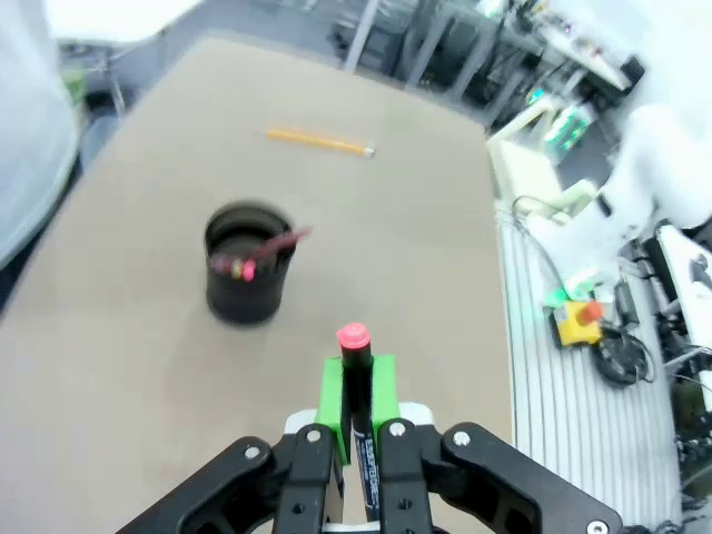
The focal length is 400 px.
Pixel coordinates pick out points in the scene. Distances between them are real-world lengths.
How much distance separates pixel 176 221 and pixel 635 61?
11.491 ft

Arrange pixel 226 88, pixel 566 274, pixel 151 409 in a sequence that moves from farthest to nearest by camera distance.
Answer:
pixel 566 274
pixel 226 88
pixel 151 409

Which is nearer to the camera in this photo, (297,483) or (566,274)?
(297,483)

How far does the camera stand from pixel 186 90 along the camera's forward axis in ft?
1.884

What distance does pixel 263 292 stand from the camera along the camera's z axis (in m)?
0.362

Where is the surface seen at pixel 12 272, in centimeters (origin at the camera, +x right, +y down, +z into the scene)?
(-54.1, -0.5, 46.7)

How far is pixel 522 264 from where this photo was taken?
80.0cm

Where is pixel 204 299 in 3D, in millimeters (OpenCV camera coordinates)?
(-166, 27, 413)

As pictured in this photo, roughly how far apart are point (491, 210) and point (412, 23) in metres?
2.417

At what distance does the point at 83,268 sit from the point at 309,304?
0.876 feet

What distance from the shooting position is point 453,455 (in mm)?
93

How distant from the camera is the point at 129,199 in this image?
445 millimetres

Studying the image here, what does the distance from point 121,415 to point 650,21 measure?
2.574 meters

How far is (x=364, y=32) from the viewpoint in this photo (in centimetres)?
206.2

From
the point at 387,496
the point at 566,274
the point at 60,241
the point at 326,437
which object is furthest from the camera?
the point at 566,274

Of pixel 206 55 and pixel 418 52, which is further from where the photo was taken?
pixel 418 52

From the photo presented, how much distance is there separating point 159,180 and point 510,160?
99.3cm

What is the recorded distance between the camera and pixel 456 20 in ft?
7.500

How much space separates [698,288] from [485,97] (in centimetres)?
198.1

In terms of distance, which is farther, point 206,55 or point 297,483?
point 206,55

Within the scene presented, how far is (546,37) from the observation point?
5.950 feet

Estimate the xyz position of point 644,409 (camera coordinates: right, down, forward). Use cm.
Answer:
(63.1, 29.7, 69.6)

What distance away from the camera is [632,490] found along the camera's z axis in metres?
0.578
